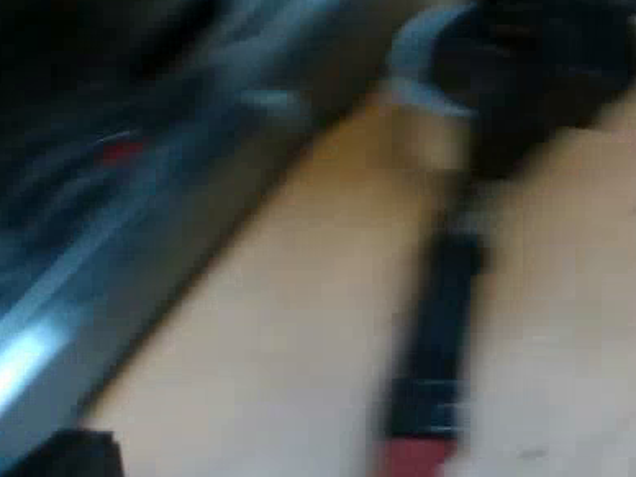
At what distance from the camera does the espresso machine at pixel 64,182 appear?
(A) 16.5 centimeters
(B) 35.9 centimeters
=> (B) 35.9 centimeters
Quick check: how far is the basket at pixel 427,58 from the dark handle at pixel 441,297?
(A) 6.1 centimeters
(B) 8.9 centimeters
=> (B) 8.9 centimeters
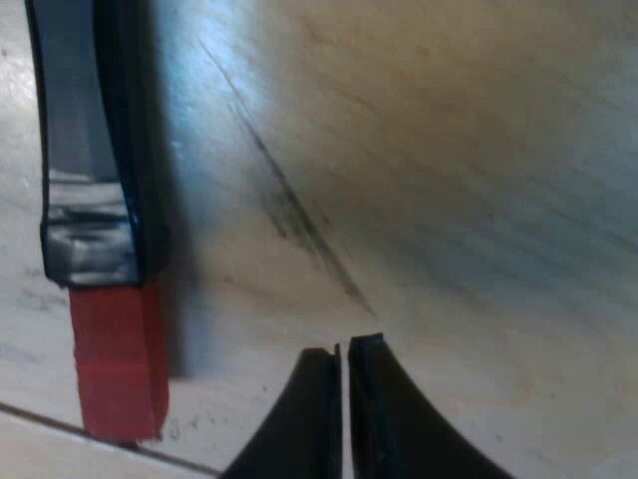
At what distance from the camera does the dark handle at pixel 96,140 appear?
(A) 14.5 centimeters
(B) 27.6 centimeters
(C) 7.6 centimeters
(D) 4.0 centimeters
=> (A) 14.5 centimeters
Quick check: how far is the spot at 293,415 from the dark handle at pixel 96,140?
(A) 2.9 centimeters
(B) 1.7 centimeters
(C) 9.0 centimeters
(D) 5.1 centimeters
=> (C) 9.0 centimeters
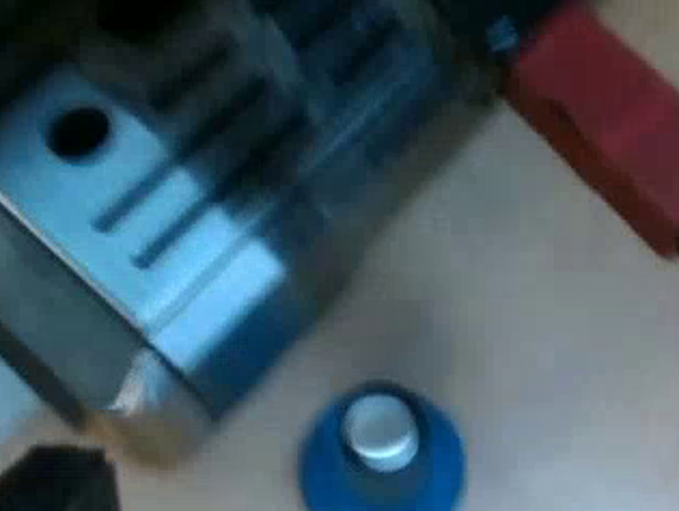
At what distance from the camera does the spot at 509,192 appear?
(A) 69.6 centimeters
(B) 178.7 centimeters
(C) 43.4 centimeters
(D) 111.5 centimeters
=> (C) 43.4 centimeters
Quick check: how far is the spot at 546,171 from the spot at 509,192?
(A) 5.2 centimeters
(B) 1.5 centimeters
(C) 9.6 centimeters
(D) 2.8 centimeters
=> (B) 1.5 centimeters
